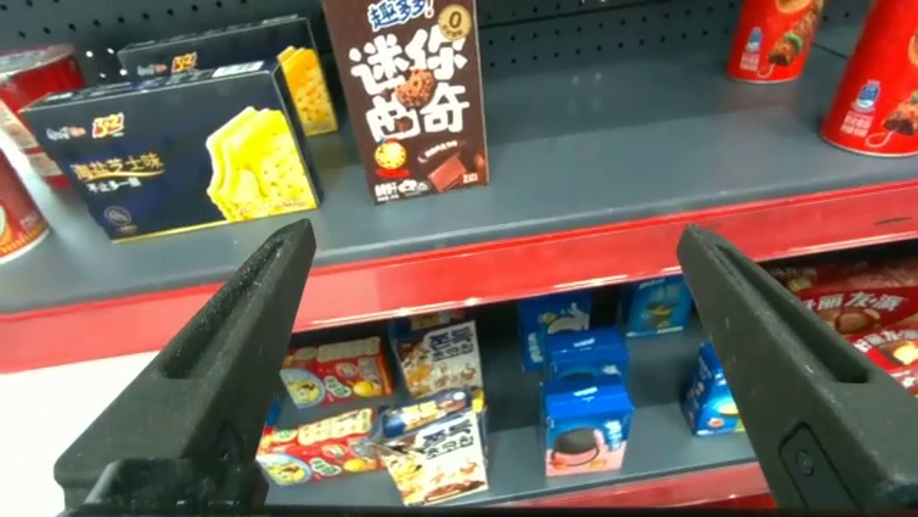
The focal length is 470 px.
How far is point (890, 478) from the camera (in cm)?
6.1
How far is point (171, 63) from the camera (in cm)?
37.2
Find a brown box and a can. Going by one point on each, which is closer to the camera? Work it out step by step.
Brown box: at (403, 40), depth ≈ 27.4 cm
Can: at (779, 22), depth ≈ 38.7 cm
Comparison: 27.4 < 38.7
Closer: brown box
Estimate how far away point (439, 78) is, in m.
0.292
